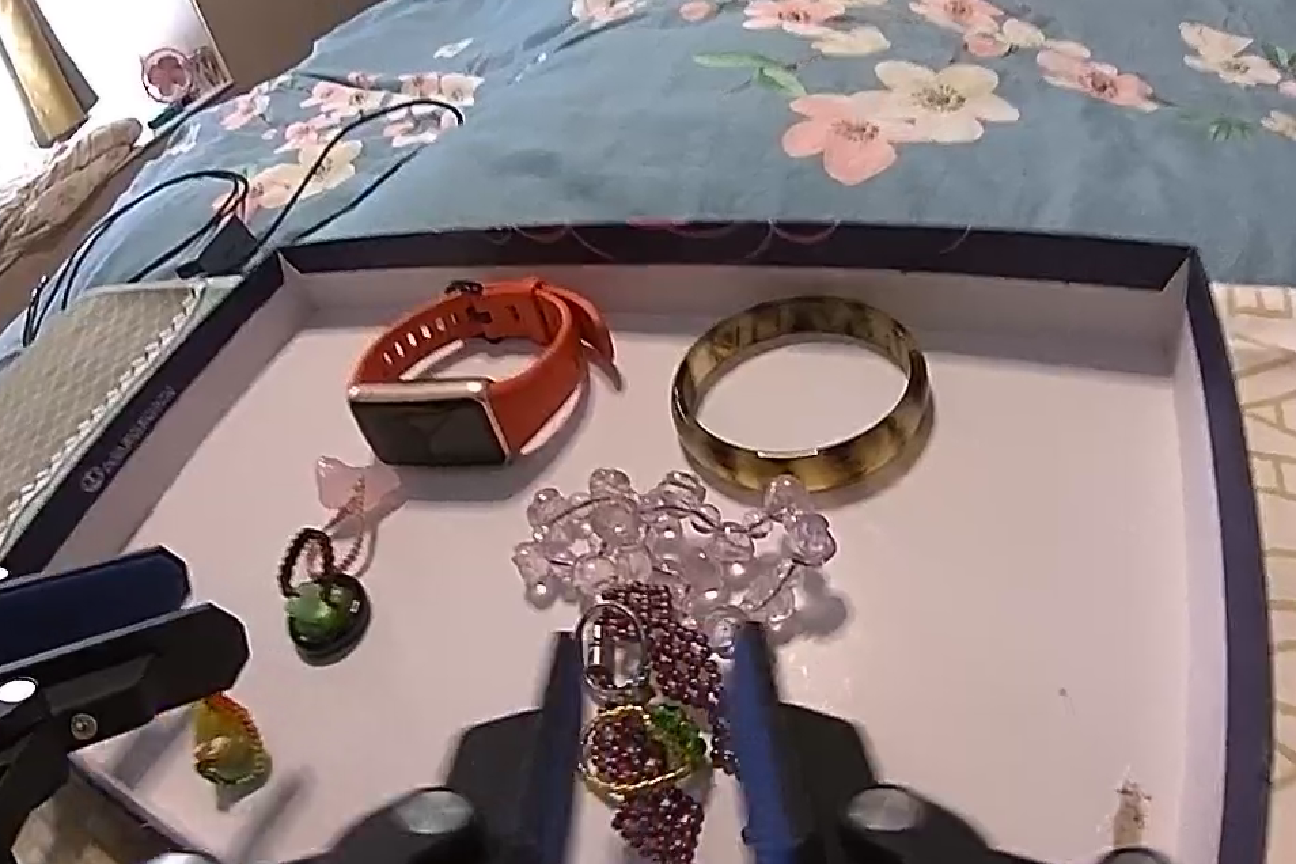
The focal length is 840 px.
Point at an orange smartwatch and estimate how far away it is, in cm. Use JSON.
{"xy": [417, 421], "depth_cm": 20.4}
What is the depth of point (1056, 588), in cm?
14.8
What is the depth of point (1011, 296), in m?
0.189
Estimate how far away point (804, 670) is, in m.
0.152
